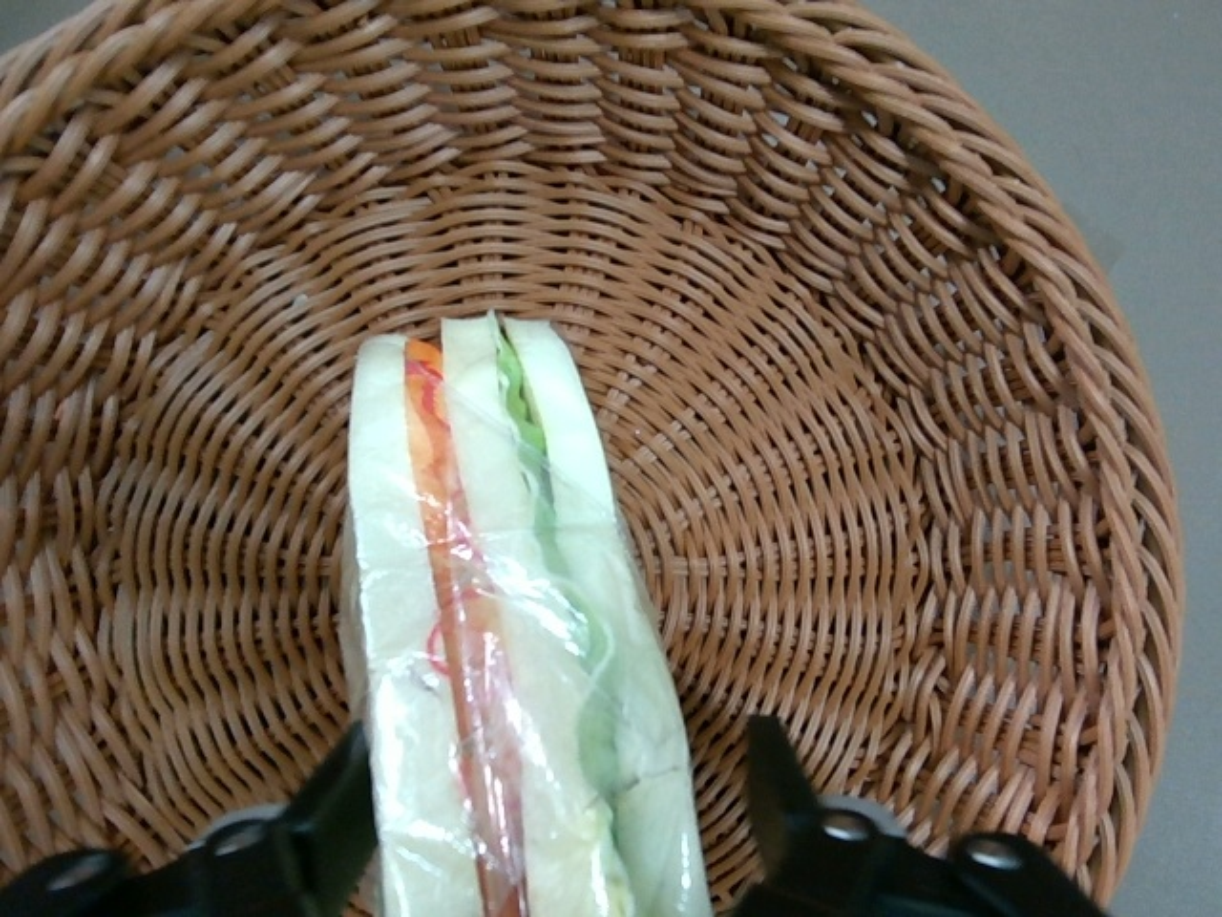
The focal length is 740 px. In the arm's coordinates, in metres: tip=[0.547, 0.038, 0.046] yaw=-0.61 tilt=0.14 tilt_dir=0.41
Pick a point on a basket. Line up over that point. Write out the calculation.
Basket: at (846, 333)
Going straight down, the gripper lands at: (561, 706)
Gap right in the picture ~ 0.078 m
Gap up in the picture ~ 0.086 m
Picture right, in the arm's axes = (cos(yaw), sin(yaw)) = (cos(-0.61), sin(-0.61)) = (0.820, -0.573)
Picture up, in the arm's axes = (-sin(yaw), cos(yaw)) = (0.573, 0.820)
Move = gap right * picture right + gap up * picture up = 0.078 * (0.820, -0.573) + 0.086 * (0.573, 0.820) = (0.113, 0.026) m
Target = tip + move = (0.547, 0.038) + (0.113, 0.026) = (0.660, 0.064) m
Length of the move = sqrt(0.113**2 + 0.026**2) = 0.116 m
Lined up already (within 0.02 m)? 0.116 >= 0.02, so no
